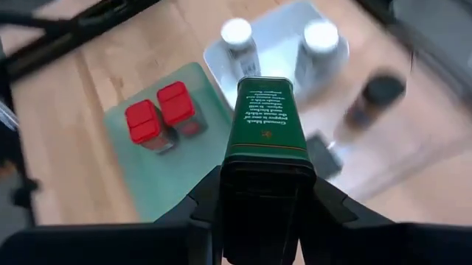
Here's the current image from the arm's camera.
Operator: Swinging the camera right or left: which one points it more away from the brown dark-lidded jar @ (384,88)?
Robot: left
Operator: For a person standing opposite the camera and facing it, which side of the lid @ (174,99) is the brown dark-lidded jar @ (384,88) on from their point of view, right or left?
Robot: left
